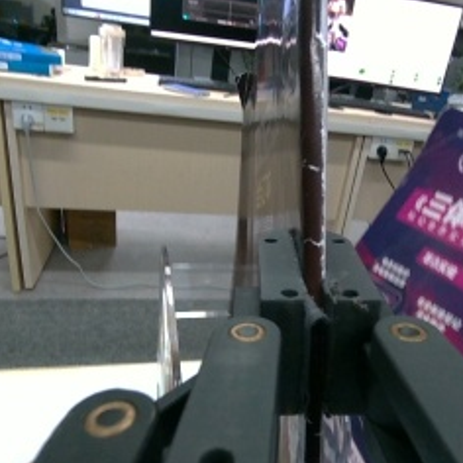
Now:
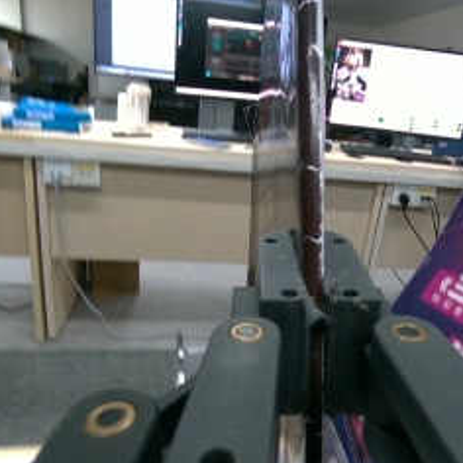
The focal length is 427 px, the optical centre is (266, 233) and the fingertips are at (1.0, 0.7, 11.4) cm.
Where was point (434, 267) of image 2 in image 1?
[410, 188]
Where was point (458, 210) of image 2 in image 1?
[435, 132]
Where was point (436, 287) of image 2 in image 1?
[412, 205]
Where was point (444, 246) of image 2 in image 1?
[421, 167]
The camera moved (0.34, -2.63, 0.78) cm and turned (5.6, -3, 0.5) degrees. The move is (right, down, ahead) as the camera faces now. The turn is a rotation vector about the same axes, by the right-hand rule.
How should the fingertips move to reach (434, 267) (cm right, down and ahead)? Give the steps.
In image 1: (410, 188)
Lens distortion: small
Without the rotation = (410, 188) rotated by (-5.6, 3, -0.5) degrees = (434, 228)
Disparity in y = 228 − 267 = -39 px
Pixels from centre = 228 − 233 = -5 px
Depth = (focal length × move down − pixels from centre × move ahead) ÷ disparity = (427 × (-2.63) − (-5) × 0.78) ÷ (-39) = (-1123.01 − (-3.9)) ÷ (-39) = -1119.11 ÷ (-39) = 28.7 cm
Right of the camera = (x − centre x) × depth ÷ focal length = (434 − 266) × 28.7 ÷ 427 = 11.3 cm
Down from the camera = (y − centre y) × depth ÷ focal length = (267 − 233) × 28.7 ÷ 427 = 2.3 cm
Offset = (right, down, depth) − fingertips = (11.3, 2.3, 28.7) − (1.0, 0.7, 11.4) = (10.3, 1.6, 17.3) cm
Would closing now pinch that exact spot? no
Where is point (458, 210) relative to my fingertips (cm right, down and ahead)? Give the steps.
In image 1: (435, 132)
Lens distortion: small
Without the rotation = (435, 132) rotated by (-5.6, 3, -0.5) degrees = (457, 172)
Disparity in y = 172 − 210 = -38 px
Pixels from centre = 172 − 233 = -61 px
Depth = (focal length × move down − pixels from centre × move ahead) ÷ disparity = (427 × (-2.63) − (-61) × 0.78) ÷ (-38) = (-1123.01 − (-47.58)) ÷ (-38) = -1075.43 ÷ (-38) = 28.3 cm
Right of the camera = (x − centre x) × depth ÷ focal length = (458 − 266) × 28.3 ÷ 427 = 12.7 cm
Down from the camera = (y − centre y) × depth ÷ focal length = (210 − 233) × 28.3 ÷ 427 = -1.5 cm
Offset = (right, down, depth) − fingertips = (12.7, -1.5, 28.3) − (1.0, 0.7, 11.4) = (11.7, -2.2, 16.9) cm
Would closing now pinch that exact spot? no
